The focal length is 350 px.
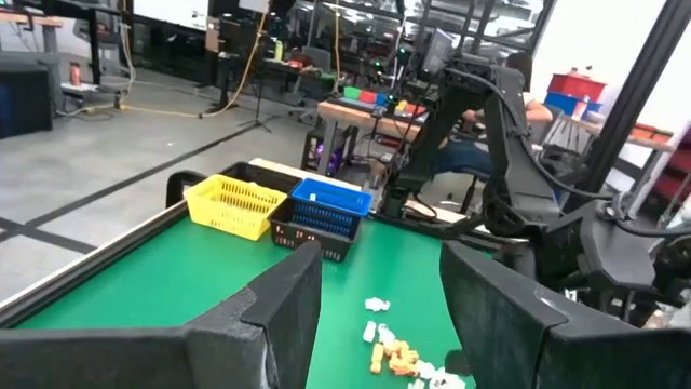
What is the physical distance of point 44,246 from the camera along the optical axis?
160.2 cm

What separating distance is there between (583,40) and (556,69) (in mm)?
344

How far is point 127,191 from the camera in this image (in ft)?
7.218

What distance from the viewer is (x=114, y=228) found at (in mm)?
1844

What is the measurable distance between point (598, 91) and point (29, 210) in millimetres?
4640

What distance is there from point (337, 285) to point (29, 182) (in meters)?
2.417

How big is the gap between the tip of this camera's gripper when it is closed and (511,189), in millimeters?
329

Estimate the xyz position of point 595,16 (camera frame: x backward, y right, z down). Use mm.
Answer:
(-3431, 2452, -1803)

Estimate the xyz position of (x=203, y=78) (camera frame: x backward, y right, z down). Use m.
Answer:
(-4.820, -2.025, -1.660)

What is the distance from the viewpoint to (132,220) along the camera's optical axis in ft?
6.357

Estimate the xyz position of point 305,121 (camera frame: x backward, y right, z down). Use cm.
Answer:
(-469.7, -59.5, -102.5)

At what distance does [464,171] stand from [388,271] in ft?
6.205

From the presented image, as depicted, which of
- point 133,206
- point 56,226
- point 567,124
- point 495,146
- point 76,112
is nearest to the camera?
point 495,146

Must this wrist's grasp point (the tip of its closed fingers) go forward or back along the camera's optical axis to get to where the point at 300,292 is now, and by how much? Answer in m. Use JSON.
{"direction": "back", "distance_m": 0.031}

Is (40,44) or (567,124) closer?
(40,44)

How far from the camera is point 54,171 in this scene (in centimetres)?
223.3

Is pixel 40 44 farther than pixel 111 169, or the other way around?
pixel 40 44

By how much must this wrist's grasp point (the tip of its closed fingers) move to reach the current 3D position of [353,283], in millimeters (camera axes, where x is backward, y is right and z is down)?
(-474, -3, 124)

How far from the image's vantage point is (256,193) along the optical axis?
0.703m

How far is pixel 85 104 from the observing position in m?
3.402

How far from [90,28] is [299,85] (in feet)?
7.778

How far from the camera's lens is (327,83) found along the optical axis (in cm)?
377.5

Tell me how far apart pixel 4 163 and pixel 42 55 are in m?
1.136

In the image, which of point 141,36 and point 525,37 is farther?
point 141,36

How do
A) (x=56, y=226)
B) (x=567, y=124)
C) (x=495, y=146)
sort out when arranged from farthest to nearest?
(x=567, y=124)
(x=56, y=226)
(x=495, y=146)

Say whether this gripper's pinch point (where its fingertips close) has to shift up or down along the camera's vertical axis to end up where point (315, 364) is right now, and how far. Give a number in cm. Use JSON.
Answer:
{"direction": "down", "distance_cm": 18.4}

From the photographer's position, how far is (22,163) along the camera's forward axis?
2228mm
